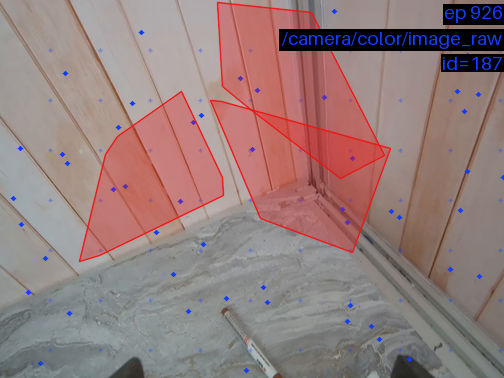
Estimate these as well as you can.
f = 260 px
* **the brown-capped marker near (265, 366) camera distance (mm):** 274
